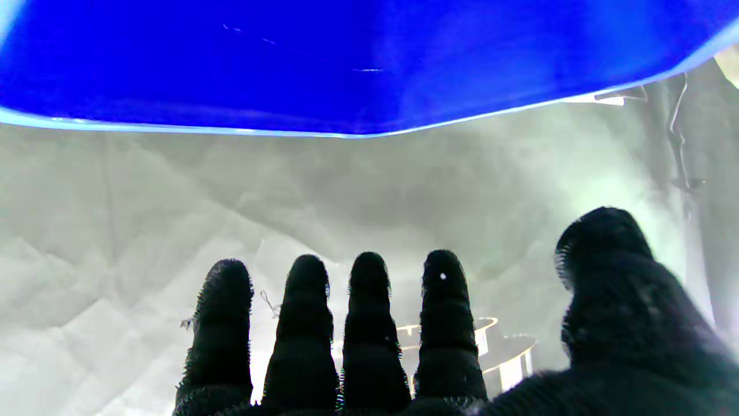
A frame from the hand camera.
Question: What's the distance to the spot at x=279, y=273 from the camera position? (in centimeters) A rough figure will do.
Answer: 54 centimeters

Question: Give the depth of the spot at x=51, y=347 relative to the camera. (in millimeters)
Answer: 458 millimeters

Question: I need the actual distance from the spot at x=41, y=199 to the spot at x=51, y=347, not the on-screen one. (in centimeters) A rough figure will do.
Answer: 22 centimeters

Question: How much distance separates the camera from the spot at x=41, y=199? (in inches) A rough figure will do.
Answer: 18 inches

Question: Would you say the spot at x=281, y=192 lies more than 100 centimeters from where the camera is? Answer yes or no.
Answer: No

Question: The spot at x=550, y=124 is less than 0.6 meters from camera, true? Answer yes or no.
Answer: No

